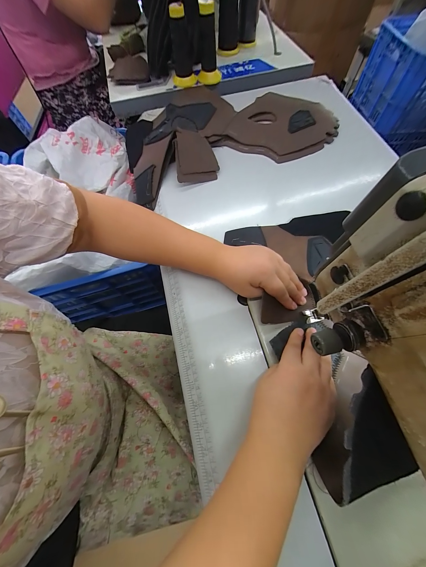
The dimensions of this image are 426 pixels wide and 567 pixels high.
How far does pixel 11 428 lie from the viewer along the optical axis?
176 millimetres

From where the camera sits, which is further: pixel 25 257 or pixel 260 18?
pixel 260 18

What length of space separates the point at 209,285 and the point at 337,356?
204mm

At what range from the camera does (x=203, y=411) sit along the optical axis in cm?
26.8

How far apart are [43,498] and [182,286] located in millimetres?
253

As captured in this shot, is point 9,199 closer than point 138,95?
Yes

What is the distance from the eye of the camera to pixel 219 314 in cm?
30.9

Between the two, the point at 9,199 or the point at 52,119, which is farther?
the point at 52,119

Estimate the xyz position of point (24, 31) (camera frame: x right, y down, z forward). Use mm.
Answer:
(-562, -752, 610)

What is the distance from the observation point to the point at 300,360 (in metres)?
0.238

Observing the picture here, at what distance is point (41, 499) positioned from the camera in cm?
16.8

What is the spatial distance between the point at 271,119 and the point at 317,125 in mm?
98

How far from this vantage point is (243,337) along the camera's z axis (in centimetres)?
29.7

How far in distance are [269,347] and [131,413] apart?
0.954 ft

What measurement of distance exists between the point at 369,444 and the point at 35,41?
1224 mm

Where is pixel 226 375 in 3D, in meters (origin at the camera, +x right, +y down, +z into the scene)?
(0.019, 0.125, 0.278)

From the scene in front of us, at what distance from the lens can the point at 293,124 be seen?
443mm

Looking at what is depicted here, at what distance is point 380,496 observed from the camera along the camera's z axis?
0.225 m

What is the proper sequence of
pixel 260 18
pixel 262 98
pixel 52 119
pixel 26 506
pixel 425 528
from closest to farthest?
pixel 26 506 → pixel 425 528 → pixel 262 98 → pixel 260 18 → pixel 52 119

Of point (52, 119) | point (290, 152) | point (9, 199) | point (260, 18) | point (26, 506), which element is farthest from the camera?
point (52, 119)

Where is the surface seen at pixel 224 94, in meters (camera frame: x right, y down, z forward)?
(0.029, -0.470, 0.507)

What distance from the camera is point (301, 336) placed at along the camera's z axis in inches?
11.00

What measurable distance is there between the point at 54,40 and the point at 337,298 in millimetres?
1117
